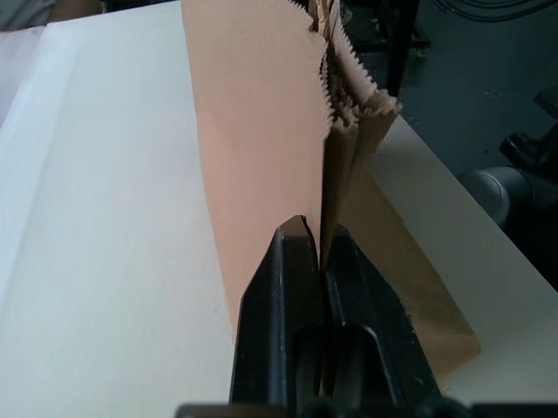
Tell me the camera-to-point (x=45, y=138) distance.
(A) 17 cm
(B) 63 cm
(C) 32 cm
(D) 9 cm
(C) 32 cm
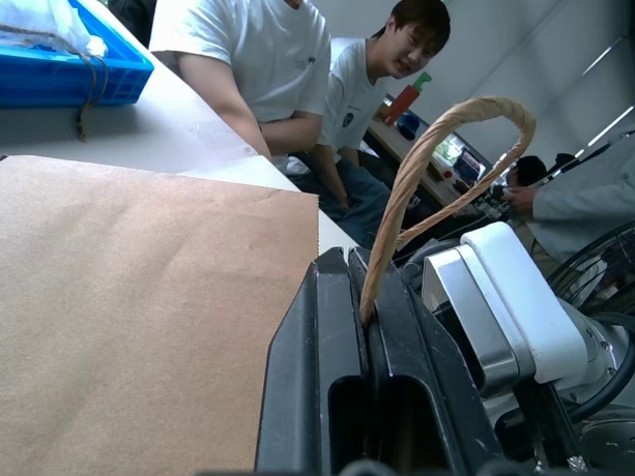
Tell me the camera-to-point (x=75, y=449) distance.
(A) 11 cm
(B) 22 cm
(A) 11 cm
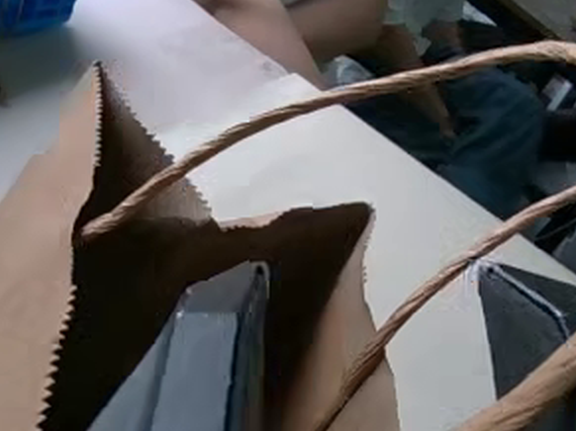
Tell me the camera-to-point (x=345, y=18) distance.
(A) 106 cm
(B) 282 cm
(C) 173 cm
(A) 106 cm
